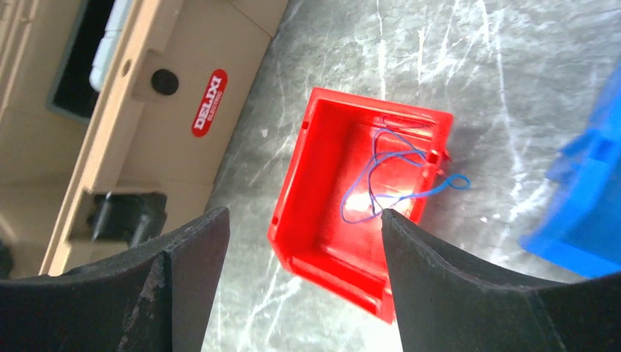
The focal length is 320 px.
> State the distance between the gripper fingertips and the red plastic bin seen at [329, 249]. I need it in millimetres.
203 millimetres
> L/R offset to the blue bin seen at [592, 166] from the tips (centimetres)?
right: 14.9 centimetres
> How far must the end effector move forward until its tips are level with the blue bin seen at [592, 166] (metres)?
0.027 metres
